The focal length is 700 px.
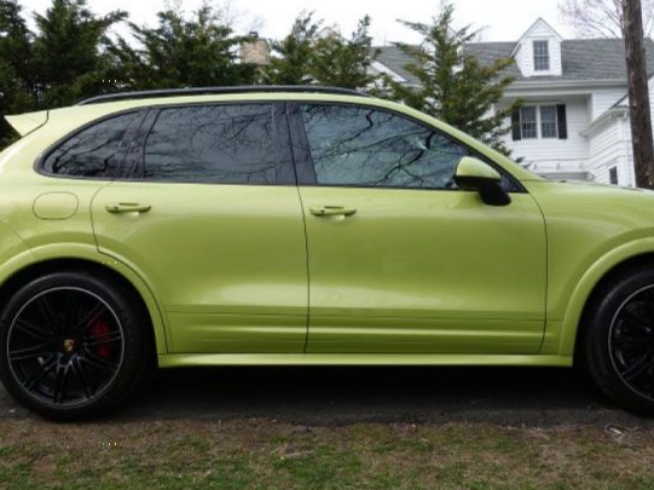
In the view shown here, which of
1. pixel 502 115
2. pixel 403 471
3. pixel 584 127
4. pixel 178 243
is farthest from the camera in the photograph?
pixel 584 127

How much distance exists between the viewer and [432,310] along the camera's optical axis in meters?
3.53

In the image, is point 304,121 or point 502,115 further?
point 502,115

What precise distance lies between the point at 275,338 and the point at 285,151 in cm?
99

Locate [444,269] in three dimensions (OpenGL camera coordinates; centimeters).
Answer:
(59, -12, -354)

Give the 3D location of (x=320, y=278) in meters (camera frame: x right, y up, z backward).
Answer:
(-0.03, -0.17, -3.55)

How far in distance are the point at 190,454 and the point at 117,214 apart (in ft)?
4.10

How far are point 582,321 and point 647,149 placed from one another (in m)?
8.06

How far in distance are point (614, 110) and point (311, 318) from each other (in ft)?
70.8

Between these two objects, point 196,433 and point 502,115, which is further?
point 502,115

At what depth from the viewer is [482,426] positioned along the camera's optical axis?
138 inches

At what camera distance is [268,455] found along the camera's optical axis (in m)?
3.23

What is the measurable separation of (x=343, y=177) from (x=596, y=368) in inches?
63.7

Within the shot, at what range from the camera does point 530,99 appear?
25160 millimetres

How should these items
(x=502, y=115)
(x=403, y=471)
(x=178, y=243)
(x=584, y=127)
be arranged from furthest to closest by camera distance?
1. (x=584, y=127)
2. (x=502, y=115)
3. (x=178, y=243)
4. (x=403, y=471)

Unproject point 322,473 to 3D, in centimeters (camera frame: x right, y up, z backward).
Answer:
(-2, -96, -302)

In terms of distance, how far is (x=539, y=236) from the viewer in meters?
3.56

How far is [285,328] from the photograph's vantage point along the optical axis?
11.7 ft

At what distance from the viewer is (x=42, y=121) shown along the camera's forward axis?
399 centimetres

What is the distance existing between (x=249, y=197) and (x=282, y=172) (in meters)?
0.23

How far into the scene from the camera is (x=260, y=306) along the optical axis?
356cm

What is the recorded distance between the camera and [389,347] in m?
3.56

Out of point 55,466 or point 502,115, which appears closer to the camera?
point 55,466
